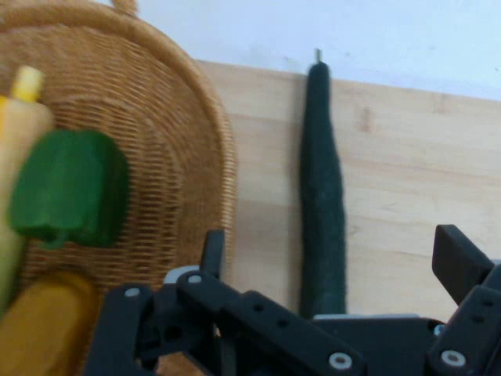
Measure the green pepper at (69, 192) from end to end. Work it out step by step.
Real span ~ 7.7 cm
Endpoints: (68, 240), (72, 130)
Span in pixels = sqrt((72 - 68)**2 + (240 - 130)**2) = 110 px
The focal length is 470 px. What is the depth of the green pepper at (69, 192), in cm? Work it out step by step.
Distance from the camera = focal length * real span / span in pixels = 470 * 7.7 / 110 = 32.9 cm
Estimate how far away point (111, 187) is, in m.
0.34
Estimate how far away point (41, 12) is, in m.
0.34
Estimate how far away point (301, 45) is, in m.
0.42
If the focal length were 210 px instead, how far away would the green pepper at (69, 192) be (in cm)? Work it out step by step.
Distance from the camera = focal length * real span / span in pixels = 210 * 7.7 / 110 = 14.7 cm
